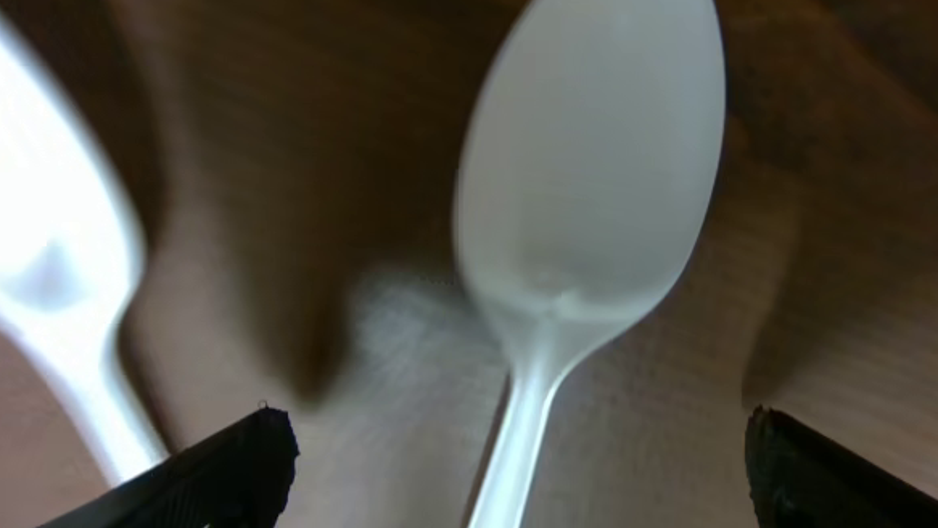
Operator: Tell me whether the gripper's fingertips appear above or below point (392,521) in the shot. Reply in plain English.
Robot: The gripper's fingertips appear above point (392,521) in the shot.
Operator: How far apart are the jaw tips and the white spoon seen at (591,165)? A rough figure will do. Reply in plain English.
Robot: Something like 5 cm.
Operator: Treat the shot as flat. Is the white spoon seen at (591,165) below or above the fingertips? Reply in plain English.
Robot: In the shot, the white spoon seen at (591,165) is above the fingertips.
